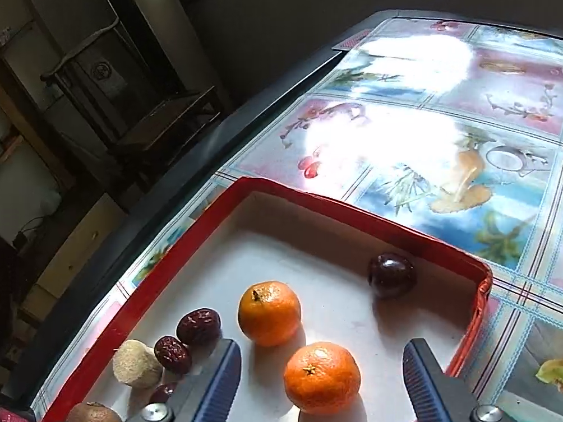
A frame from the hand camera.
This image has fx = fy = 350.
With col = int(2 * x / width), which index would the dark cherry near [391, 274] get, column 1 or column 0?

column 1

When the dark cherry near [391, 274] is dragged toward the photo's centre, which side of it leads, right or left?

left

